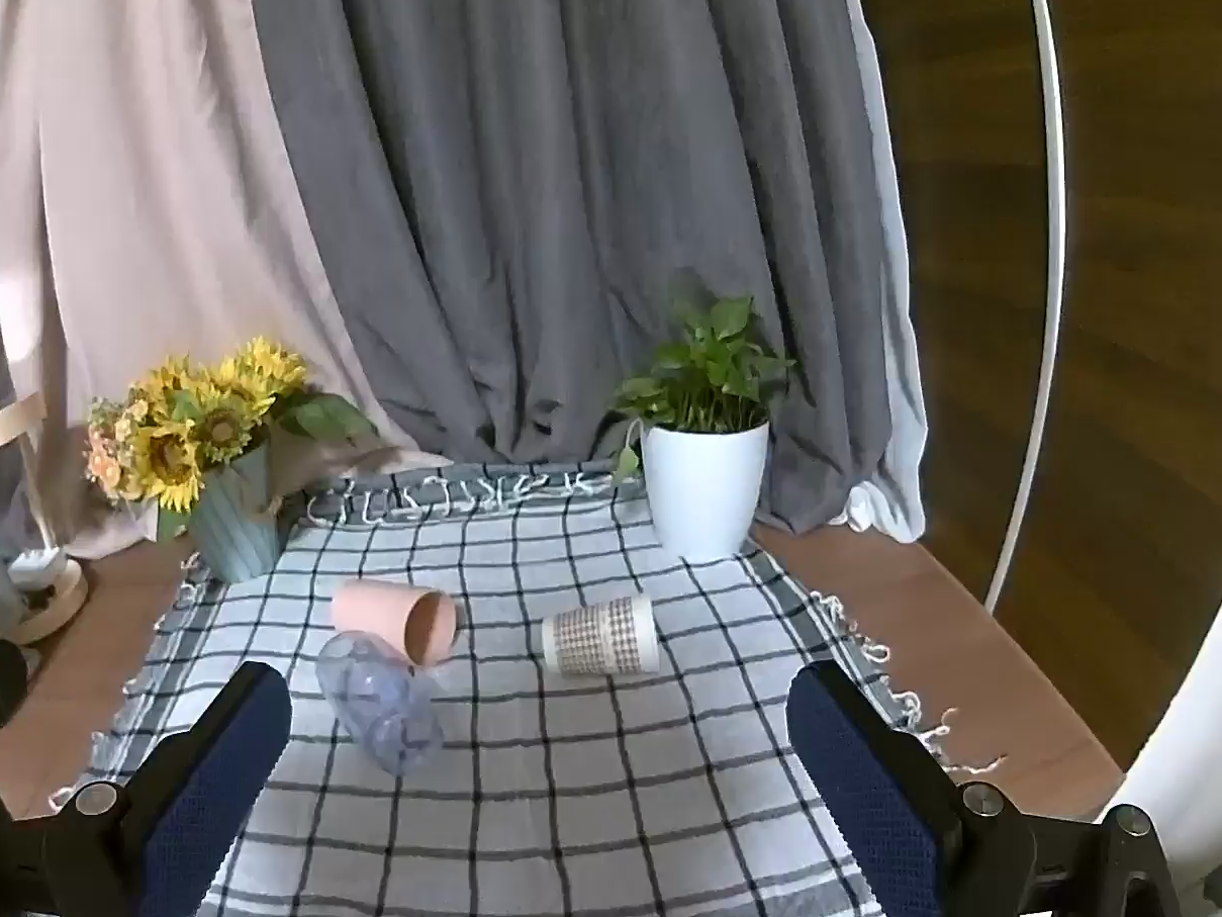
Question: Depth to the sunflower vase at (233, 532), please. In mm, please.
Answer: 668 mm

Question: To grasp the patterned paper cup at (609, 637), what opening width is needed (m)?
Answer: 0.058 m

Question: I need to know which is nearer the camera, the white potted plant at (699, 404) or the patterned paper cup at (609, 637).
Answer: the patterned paper cup

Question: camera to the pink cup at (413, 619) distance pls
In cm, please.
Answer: 55.3 cm

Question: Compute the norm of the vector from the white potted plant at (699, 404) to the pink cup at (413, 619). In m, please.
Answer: 0.353 m

